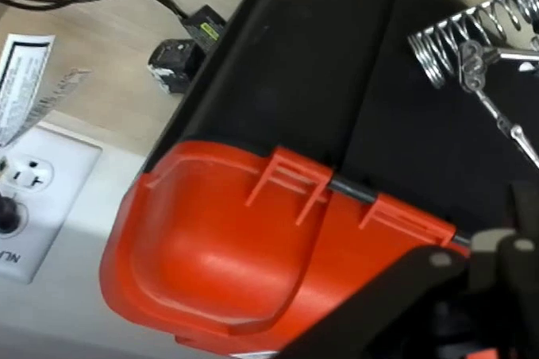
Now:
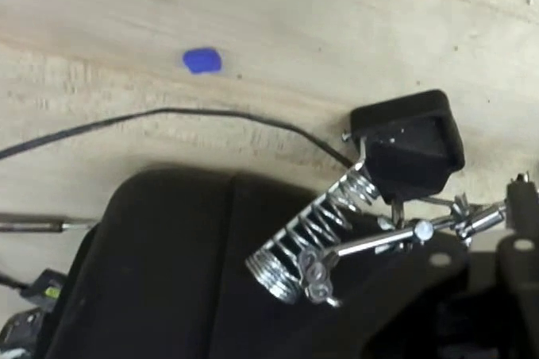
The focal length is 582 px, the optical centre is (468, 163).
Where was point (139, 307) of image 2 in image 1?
[311, 50]
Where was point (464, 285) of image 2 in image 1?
on the gripper
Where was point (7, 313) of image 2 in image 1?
[162, 36]
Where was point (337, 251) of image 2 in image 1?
[498, 51]
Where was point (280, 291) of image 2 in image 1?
[433, 73]
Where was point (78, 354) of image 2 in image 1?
[260, 72]
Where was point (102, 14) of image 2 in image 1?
out of view
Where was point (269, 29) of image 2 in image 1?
out of view
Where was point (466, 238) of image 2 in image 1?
out of view
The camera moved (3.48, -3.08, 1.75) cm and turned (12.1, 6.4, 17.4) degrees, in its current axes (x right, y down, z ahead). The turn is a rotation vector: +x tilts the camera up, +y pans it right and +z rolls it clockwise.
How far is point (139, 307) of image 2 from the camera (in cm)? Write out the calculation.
In image 1: (311, 50)
Lens distortion: small
Without the rotation = (311, 50) rotated by (-12.1, -6.4, -17.4) degrees = (232, 234)
Shift in x = 232 − 139 = 93 px
Pixels from centre = 232 − 468 = -236 px
Depth = (focal length × move right − pixels from centre × move ahead) ÷ shift = (582 × 3.48 − (-236) × 1.75) ÷ 93 = (2025.36 − (-413)) ÷ 93 = 2438.36 ÷ 93 = 26.2 cm
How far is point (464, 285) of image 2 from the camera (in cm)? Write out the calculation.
In image 1: it moves with the camera, so can't triangulate
Depth ≈ 12.1 cm
